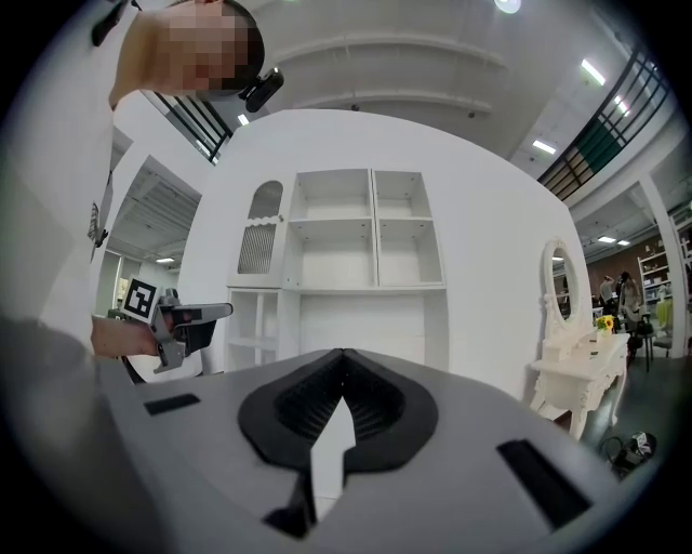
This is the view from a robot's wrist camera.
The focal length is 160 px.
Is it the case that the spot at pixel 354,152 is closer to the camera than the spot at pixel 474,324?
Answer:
Nope
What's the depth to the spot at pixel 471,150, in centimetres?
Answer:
107.3
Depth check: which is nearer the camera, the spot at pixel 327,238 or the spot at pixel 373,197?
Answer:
spot at pixel 373,197
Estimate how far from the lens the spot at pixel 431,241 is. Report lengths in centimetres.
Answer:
71.6
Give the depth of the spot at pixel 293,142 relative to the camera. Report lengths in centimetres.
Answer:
124.6
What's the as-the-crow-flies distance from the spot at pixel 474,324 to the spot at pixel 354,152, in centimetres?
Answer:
146.6
